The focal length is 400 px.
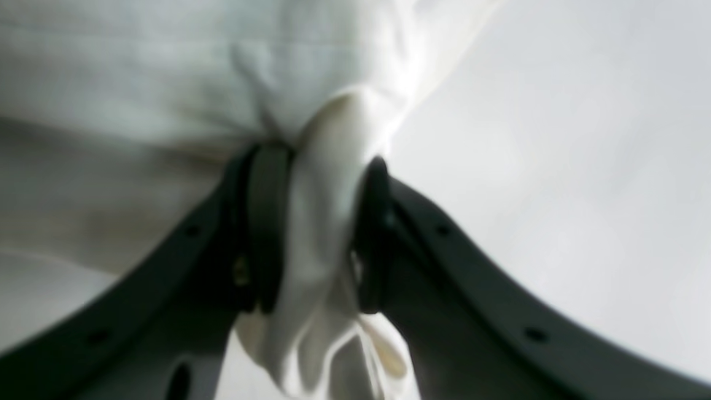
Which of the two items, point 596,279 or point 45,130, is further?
point 596,279

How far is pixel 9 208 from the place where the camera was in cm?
11.1

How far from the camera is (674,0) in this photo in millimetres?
162

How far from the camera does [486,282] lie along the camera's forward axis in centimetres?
6.9

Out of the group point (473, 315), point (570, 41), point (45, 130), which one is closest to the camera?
point (473, 315)

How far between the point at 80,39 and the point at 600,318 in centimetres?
22.4

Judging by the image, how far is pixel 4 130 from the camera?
0.354 ft

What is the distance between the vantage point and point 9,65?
0.10 meters

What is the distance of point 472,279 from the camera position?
0.229 feet

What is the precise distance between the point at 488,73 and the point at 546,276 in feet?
0.29

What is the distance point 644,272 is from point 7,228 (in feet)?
0.80

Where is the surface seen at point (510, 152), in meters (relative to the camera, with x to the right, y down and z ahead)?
(0.061, -0.019, 0.166)

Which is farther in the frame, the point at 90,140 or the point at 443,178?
the point at 443,178

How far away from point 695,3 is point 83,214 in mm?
235

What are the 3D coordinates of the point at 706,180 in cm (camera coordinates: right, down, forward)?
(14.7, -0.8, 18.1)

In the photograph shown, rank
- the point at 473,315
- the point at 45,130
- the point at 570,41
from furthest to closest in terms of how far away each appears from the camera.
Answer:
the point at 570,41, the point at 45,130, the point at 473,315

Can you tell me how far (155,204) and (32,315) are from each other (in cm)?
5.7

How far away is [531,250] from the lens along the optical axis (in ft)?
0.58

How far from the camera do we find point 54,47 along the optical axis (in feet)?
0.33

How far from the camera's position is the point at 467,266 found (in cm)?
7.3

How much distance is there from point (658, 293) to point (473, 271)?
166 millimetres

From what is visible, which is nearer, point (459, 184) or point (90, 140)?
point (90, 140)

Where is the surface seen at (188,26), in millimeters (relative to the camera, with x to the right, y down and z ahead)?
(-48, -49, 109)
